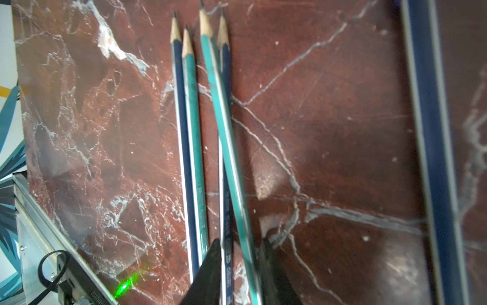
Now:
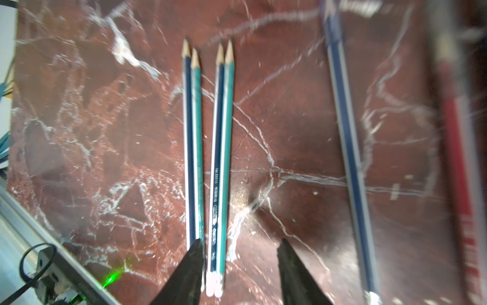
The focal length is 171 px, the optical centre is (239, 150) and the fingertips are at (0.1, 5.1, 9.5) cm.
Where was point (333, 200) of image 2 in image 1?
[397, 253]
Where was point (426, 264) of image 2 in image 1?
out of view
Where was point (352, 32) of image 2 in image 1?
out of view
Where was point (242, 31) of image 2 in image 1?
out of view
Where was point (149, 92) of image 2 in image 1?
[138, 92]
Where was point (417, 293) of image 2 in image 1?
out of view
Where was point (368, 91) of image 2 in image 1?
[478, 78]
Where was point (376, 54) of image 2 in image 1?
out of view
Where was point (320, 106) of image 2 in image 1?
[378, 105]
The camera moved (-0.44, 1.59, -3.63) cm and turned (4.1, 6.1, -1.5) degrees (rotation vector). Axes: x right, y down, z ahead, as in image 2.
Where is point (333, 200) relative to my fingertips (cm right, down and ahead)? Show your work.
Match in image 1: (397, 253)
Lens distortion: small
Corrected for the turn = (397, 253) rotated by (-4.1, -6.1, 1.5) degrees = (370, 264)
Parallax in y = 264 - 200 = 64 px
Pixels from centre = 264 - 150 = 114 px
Depth = (focal length * move down - pixels from centre * move ahead) / parallax = (171 * 1.59 - 114 * (-3.63)) / 64 = (271.89 - (-413.82)) / 64 = 685.71 / 64 = 10.7 cm
Right of the camera ≈ 5.9 cm
Down from the camera ≈ 2.9 cm
Offset = (right, down, depth) - fingertips = (5.9, 2.9, 10.7) - (0.1, 5.1, 9.5) = (5.8, -2.2, 1.2) cm
Between the fingers? no
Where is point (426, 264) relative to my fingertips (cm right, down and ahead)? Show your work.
Match in image 1: out of view, so can't triangulate
Estimated depth ≈ 9.4 cm
Right of the camera ≈ 10.3 cm
Down from the camera ≈ 5.9 cm
Offset = (right, down, depth) - fingertips = (10.3, 5.9, 9.4) - (0.1, 5.1, 9.5) = (10.2, 0.8, -0.1) cm
Between the fingers? no
